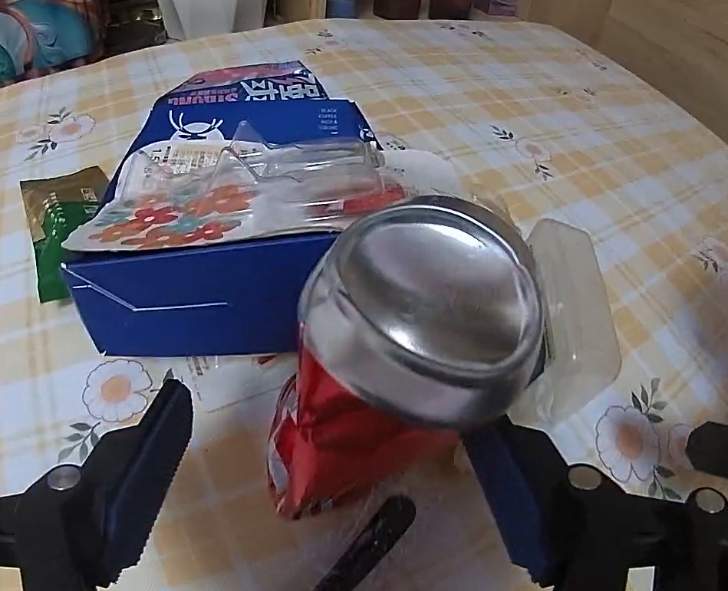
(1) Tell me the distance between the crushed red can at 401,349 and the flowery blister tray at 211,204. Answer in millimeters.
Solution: It's about 114 mm.
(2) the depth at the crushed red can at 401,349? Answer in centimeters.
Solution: 8.9 cm.
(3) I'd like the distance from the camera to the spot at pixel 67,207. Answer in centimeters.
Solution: Estimated at 21.2 cm.
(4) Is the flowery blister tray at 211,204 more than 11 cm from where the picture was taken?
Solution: Yep
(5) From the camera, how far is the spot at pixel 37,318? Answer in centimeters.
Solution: The camera is 18.8 cm from the spot at pixel 37,318.
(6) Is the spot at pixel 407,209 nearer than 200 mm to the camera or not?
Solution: Yep
